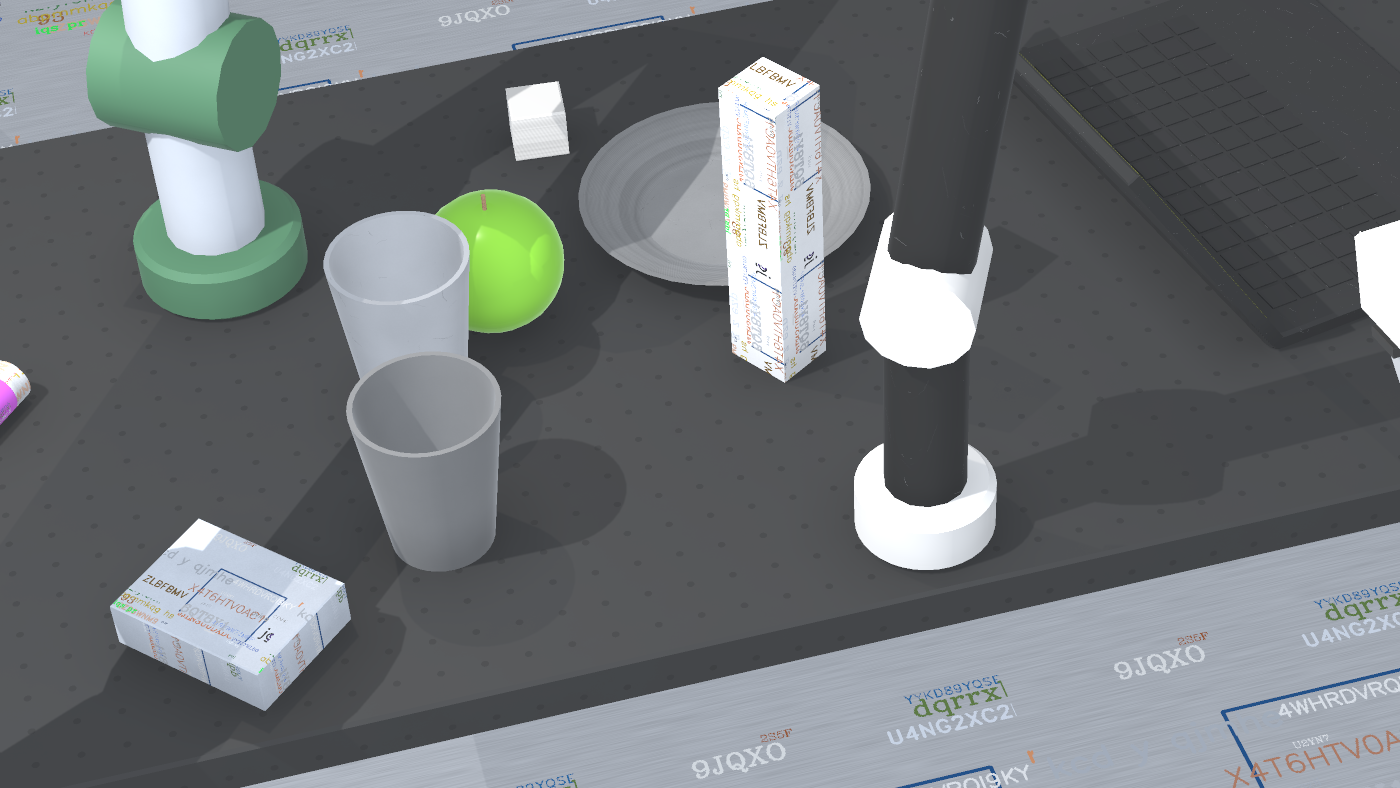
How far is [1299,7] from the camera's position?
185.1 cm

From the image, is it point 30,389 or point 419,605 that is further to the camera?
point 30,389

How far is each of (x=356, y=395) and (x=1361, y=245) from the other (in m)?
0.512

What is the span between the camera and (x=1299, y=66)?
180.6 centimetres

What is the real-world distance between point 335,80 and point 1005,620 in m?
1.092

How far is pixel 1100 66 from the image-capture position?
5.957ft

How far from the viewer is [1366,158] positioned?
5.697ft

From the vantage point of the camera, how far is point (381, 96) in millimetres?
1848

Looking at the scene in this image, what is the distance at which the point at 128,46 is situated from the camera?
1600mm

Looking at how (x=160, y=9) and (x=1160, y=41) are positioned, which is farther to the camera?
(x=1160, y=41)

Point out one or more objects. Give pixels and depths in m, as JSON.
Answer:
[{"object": "cup", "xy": [437, 486], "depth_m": 1.484}]

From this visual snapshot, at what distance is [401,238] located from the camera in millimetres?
1602

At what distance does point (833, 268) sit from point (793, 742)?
0.898 m

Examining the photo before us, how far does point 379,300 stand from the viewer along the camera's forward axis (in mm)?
1620

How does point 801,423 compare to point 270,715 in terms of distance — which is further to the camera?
point 801,423

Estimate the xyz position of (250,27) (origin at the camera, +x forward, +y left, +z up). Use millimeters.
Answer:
(1606, 249, 203)

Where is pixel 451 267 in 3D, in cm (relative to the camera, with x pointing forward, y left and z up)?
(159.9, 13.7, 7.0)

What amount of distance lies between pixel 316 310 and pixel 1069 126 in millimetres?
458
